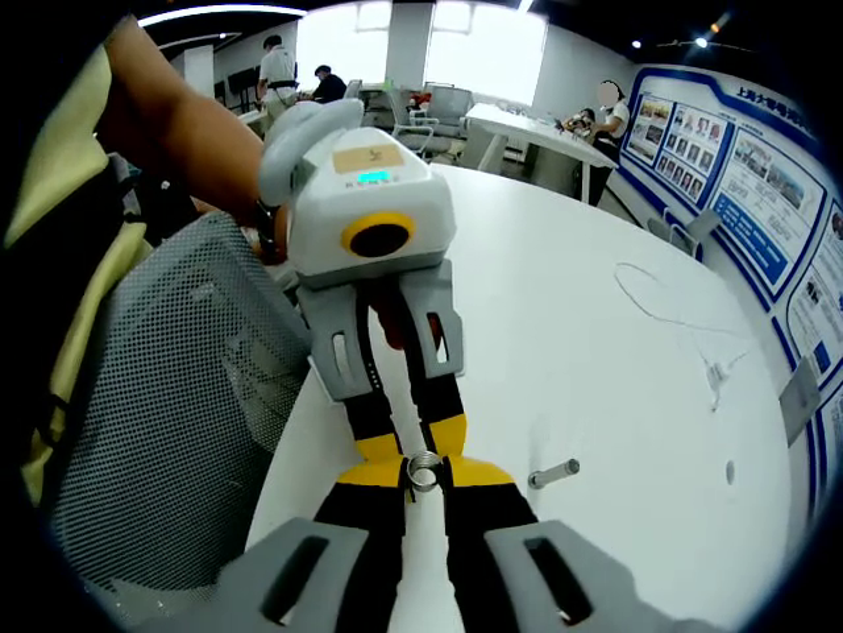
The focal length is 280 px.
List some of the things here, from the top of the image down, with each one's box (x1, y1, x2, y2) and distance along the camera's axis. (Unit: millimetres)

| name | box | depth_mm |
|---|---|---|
| gray office chair | [427, 86, 474, 138] | 2366 |
| gray office chair | [387, 88, 452, 156] | 2014 |
| white desk | [466, 103, 618, 202] | 1507 |
| metal bolt | [528, 459, 580, 489] | 187 |

